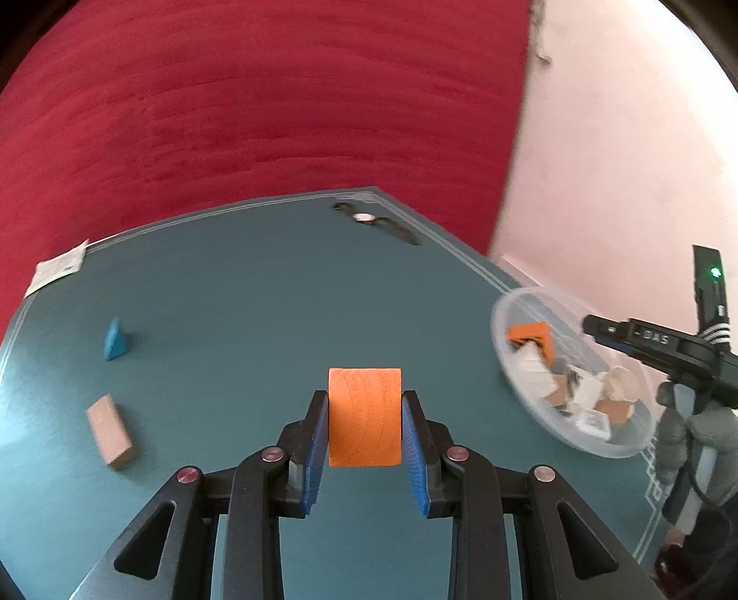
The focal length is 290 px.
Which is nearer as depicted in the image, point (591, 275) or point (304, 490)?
point (304, 490)

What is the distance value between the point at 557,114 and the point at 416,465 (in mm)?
982

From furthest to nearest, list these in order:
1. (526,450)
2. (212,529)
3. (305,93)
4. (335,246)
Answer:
(305,93) → (335,246) → (526,450) → (212,529)

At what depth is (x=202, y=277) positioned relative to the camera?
30.9cm

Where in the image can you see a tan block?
[110, 431]

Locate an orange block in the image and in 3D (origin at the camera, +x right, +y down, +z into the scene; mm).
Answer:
(365, 417), at (-1, 46, 109)

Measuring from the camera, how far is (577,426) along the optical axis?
7.00 inches

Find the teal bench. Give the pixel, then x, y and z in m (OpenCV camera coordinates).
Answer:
(253, 303), at (-0.118, 0.002, 0.284)

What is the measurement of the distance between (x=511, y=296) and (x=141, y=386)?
1.214 feet

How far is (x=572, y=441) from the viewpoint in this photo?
0.154 meters

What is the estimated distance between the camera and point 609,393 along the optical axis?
0.686 ft

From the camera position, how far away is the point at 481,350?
268mm

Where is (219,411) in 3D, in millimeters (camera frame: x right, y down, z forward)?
(-111, 80, 184)

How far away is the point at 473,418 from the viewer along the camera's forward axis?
205 mm

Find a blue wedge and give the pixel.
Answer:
(115, 338)

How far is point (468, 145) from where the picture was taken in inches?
27.00

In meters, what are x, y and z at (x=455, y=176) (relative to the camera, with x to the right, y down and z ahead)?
(0.237, -0.343, 0.730)

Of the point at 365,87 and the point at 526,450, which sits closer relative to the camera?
the point at 526,450

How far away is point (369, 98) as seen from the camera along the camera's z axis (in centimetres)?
51.0

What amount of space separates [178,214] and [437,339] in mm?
516

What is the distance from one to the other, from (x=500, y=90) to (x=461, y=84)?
15.8cm
